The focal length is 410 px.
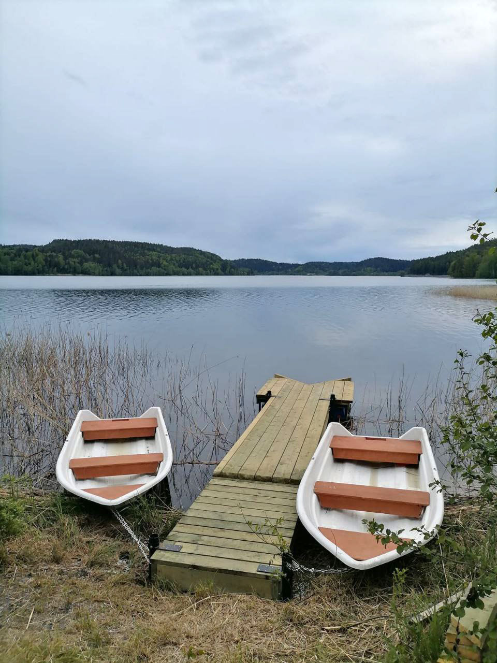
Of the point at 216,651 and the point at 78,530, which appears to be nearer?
the point at 216,651

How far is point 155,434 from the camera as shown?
19.4 feet

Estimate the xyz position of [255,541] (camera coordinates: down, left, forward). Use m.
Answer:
(1.68, -0.06, 3.31)

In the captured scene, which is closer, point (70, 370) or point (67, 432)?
point (67, 432)

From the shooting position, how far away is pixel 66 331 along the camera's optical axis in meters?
14.4

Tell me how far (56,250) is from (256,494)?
242 ft

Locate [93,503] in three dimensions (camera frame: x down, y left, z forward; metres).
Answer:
(1.86, 1.67, 4.46)

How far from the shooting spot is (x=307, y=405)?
7.48 m

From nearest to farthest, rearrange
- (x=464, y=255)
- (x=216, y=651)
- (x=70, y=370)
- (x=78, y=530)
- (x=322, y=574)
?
(x=216, y=651)
(x=322, y=574)
(x=78, y=530)
(x=70, y=370)
(x=464, y=255)

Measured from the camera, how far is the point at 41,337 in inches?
549

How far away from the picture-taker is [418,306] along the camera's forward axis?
31625 millimetres

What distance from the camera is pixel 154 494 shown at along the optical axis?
4766 mm

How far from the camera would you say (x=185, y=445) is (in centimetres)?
744

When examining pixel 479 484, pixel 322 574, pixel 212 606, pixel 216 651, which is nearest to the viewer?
pixel 216 651

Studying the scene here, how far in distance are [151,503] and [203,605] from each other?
81.4 inches

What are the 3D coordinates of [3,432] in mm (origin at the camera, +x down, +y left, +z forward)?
(1858, 4513, 7621)

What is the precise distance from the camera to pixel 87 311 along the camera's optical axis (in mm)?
25438

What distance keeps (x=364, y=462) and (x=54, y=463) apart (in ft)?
15.5

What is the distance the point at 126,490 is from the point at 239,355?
38.8 ft

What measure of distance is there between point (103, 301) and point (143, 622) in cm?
3198

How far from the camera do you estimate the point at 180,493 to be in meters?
5.82

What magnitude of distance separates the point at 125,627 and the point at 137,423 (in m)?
3.53

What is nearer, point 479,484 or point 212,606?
point 212,606
